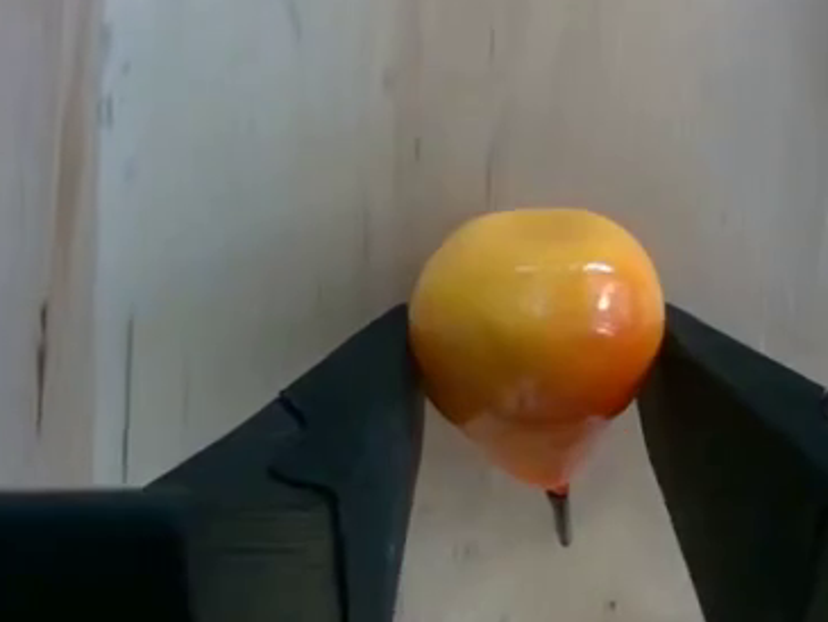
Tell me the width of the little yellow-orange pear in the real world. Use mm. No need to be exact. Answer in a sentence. The little yellow-orange pear is approximately 29 mm in width.
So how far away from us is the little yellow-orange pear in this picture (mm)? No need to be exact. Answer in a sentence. The little yellow-orange pear sits 83 mm from the camera.
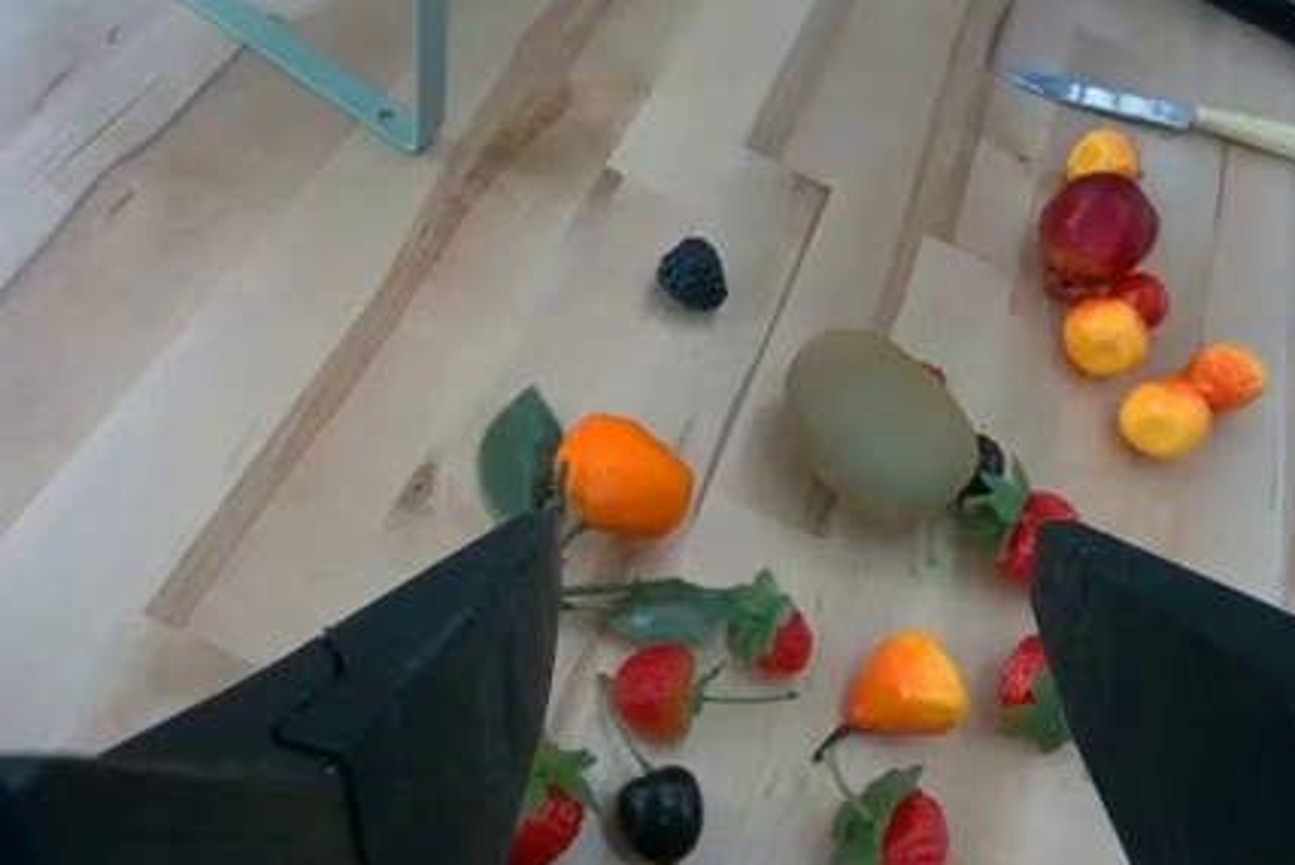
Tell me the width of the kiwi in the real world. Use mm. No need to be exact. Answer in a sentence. The kiwi is approximately 72 mm in width.
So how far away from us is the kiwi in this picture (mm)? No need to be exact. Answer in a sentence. The kiwi sits 319 mm from the camera.
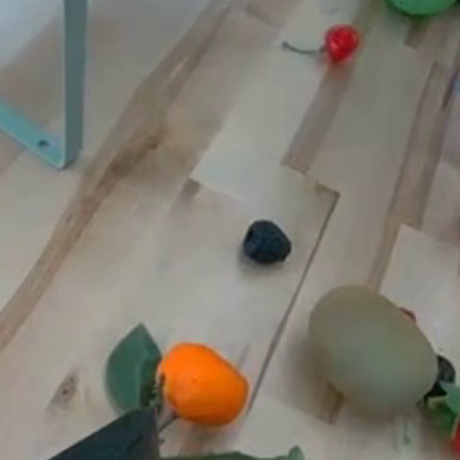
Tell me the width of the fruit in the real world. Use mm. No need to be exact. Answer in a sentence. The fruit is approximately 72 mm in width.
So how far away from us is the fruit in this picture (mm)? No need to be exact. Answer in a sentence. The fruit sits 319 mm from the camera.
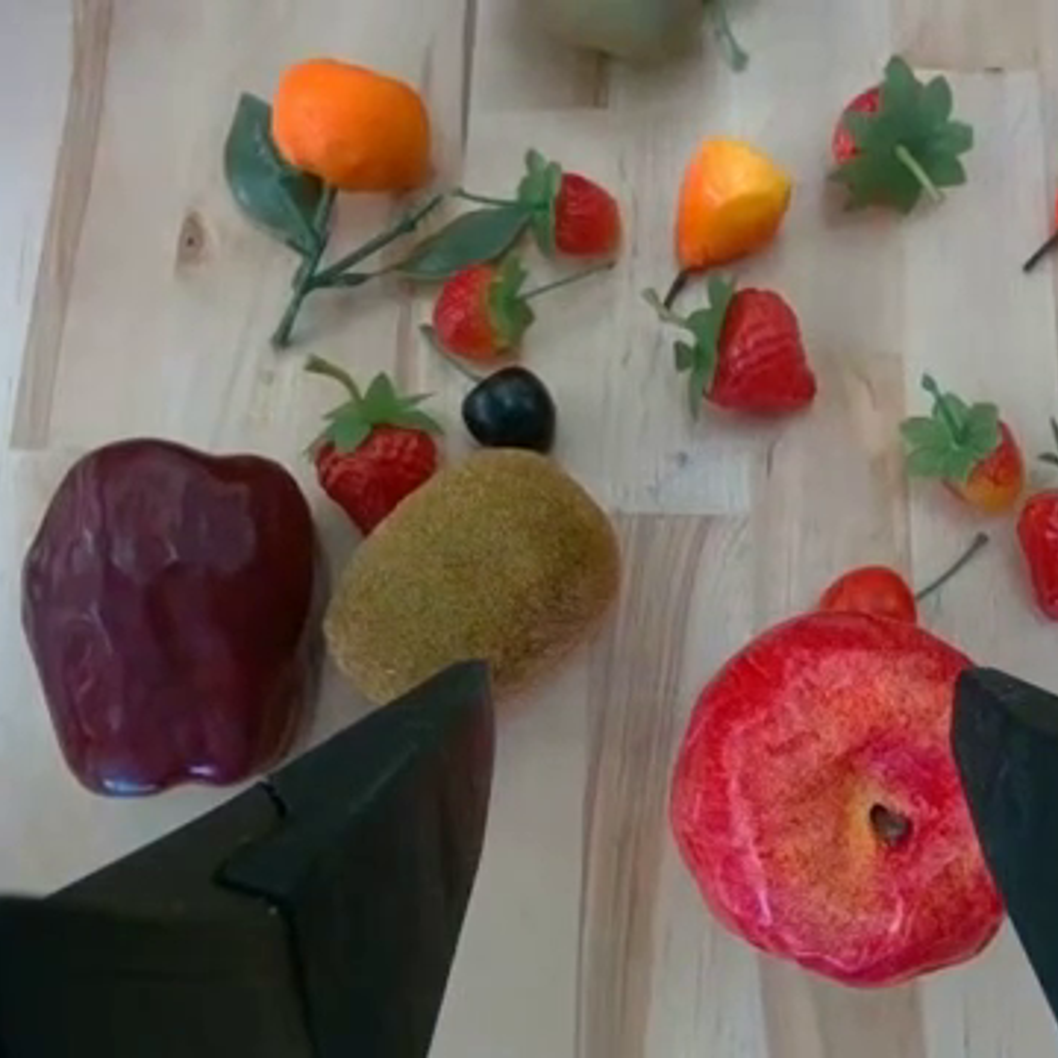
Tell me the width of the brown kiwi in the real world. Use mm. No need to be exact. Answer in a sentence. The brown kiwi is approximately 68 mm in width.
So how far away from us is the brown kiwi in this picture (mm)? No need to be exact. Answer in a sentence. The brown kiwi sits 212 mm from the camera.
